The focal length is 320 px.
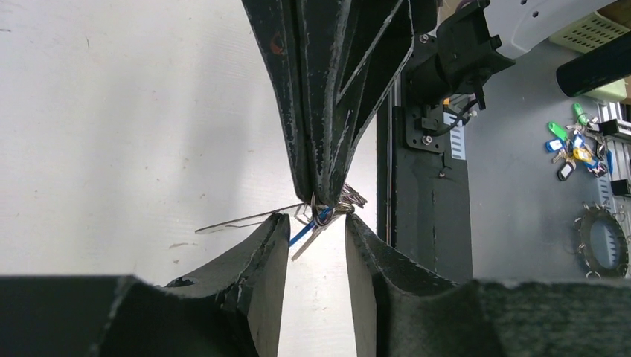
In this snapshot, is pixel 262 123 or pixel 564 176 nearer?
pixel 262 123

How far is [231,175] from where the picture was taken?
36.1cm

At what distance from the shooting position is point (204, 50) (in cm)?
37.8

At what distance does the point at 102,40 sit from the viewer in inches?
13.36

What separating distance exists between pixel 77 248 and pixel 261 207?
0.18 m

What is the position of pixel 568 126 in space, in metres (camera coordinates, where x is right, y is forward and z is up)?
(0.479, 0.616, 0.106)

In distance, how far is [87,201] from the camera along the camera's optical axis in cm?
30.5

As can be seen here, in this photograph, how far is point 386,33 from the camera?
0.441 ft

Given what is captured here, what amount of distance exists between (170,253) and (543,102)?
2.226 feet

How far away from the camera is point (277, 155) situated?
38.6 cm

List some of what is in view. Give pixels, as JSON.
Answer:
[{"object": "blue-tagged key", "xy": [303, 233]}]

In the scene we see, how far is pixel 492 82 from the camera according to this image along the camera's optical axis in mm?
562

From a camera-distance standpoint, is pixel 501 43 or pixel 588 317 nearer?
pixel 588 317

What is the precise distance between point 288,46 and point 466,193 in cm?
45.1

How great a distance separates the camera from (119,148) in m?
0.33

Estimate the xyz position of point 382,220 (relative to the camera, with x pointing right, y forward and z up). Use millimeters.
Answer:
(83, 427, -52)

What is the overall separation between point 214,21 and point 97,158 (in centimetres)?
20.9

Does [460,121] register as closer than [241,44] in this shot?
No
